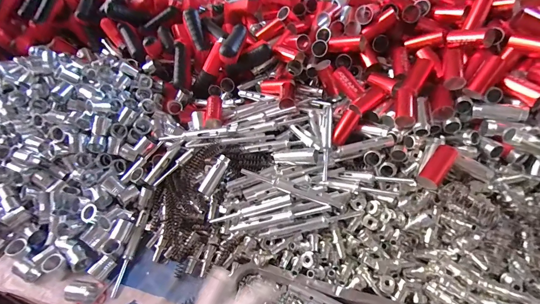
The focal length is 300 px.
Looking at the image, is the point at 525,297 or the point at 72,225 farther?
the point at 72,225

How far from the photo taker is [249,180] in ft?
1.58

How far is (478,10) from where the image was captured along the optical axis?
1.630 ft

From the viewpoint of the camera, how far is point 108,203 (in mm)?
535

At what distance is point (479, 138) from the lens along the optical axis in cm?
45.9

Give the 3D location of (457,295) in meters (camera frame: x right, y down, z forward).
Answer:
(0.231, 0.177, 0.365)

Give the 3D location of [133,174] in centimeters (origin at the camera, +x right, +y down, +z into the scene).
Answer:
(-25.6, 4.1, 55.6)

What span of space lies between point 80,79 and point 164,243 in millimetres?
392

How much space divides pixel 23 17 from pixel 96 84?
1.449 feet

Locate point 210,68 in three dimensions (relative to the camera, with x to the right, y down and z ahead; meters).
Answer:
(-0.122, -0.172, 0.614)

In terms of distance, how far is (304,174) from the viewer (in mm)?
473

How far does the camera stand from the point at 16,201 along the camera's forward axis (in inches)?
21.42

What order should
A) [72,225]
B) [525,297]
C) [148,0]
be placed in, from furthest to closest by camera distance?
[148,0] → [72,225] → [525,297]

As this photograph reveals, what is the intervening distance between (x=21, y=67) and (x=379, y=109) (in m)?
0.77

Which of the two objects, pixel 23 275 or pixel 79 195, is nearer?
pixel 23 275

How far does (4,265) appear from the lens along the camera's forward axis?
488 millimetres

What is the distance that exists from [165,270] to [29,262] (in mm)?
213

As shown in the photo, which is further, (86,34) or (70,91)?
(86,34)

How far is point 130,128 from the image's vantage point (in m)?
0.58

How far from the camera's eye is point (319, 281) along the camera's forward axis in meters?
0.42

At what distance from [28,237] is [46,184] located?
94 mm

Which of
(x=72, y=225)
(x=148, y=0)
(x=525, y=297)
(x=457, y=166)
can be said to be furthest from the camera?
(x=148, y=0)

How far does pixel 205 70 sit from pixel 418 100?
0.41 metres
